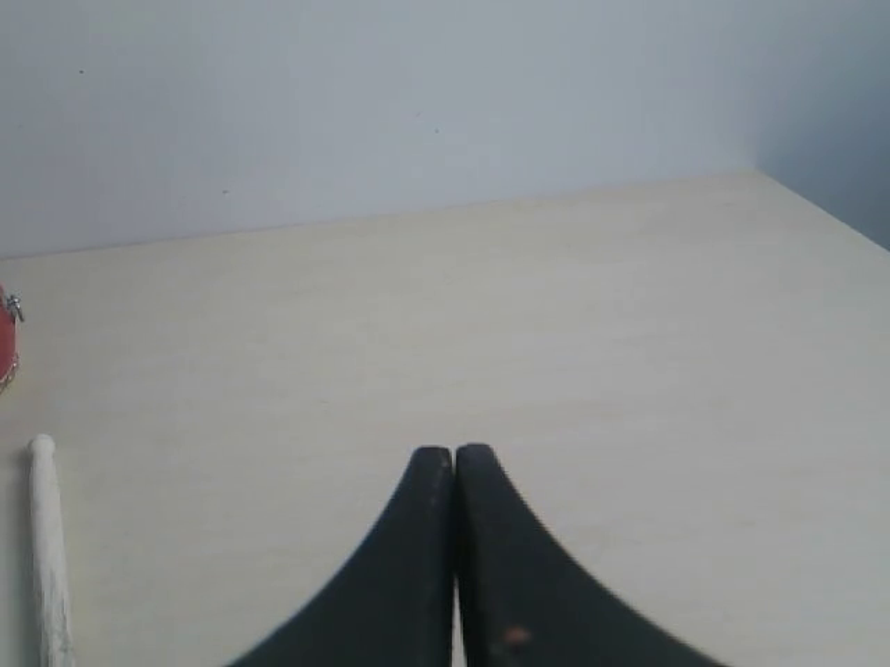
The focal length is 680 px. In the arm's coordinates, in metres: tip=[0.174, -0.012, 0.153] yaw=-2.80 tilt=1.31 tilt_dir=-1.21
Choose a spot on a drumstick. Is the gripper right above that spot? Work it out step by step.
Drumstick: at (50, 577)
Spot straight below the gripper: below the image
Gap right in the image ≈ -0.198 m
Gap up in the image ≈ 0.119 m
Image right, in the arm's axes = (cos(yaw), sin(yaw)) = (cos(-2.80), sin(-2.80)) = (-0.942, -0.335)
Image up, in the arm's axes = (-sin(yaw), cos(yaw)) = (0.335, -0.942)
Move = gap right · image right + gap up · image up = -0.198 · (-0.942, -0.335) + 0.119 · (0.335, -0.942) = (0.226, -0.046) m
New position = tip + move = (0.174, -0.012) + (0.226, -0.046) = (0.400, -0.058) m
Length of the move = √(0.226² + (-0.046)²) = 0.231 m
Lined up (within 0.02 m)? 0.231 ≥ 0.02, so no
